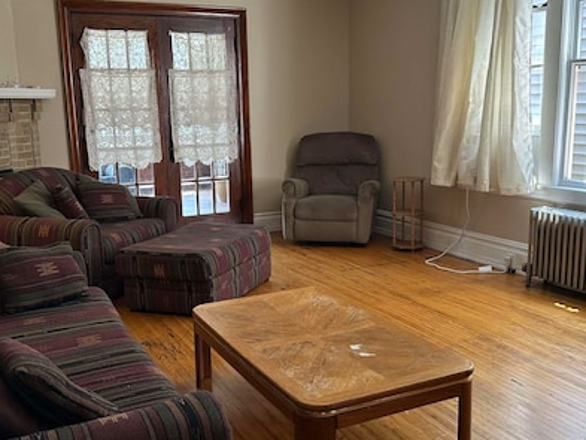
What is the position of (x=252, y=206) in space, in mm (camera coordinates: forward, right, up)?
(6675, -395, 130)

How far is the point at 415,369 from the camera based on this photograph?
2307mm

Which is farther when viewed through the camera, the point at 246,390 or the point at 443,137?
the point at 443,137

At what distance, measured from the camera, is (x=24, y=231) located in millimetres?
4164

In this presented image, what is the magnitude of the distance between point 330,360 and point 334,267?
293cm

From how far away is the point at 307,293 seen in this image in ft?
10.5

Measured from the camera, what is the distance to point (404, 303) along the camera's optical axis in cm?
434

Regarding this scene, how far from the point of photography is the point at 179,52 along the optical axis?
6.17 metres

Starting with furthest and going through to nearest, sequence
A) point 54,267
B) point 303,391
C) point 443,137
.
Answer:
point 443,137
point 54,267
point 303,391

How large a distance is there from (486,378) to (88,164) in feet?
13.3

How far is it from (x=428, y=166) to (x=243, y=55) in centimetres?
203

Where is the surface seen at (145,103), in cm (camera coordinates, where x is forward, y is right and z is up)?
(609, -132, 104)

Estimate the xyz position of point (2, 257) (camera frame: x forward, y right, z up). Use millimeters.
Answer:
(2974, -1271, -164)

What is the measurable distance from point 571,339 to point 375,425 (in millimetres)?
1521

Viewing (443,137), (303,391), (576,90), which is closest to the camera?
(303,391)

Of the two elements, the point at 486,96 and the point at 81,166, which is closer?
the point at 486,96

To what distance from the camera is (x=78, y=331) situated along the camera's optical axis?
265 centimetres

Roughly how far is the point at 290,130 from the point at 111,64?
1.81 meters

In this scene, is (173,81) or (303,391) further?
(173,81)

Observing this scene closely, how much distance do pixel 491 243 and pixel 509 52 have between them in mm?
1445

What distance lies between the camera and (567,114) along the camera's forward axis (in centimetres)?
464

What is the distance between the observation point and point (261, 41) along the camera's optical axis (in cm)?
650

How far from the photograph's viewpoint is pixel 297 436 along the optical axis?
2.13 meters
